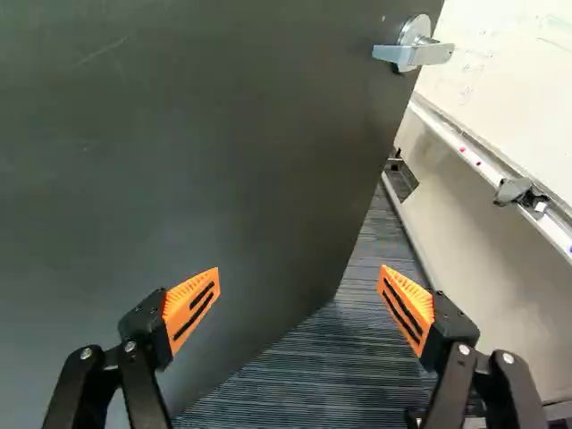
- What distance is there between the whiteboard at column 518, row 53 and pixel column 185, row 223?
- 1.140 m
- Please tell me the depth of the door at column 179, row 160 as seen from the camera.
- 0.272 m
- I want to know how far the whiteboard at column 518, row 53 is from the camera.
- 0.672 m
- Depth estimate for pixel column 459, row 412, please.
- 0.077 m
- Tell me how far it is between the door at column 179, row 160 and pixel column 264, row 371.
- 0.888 m
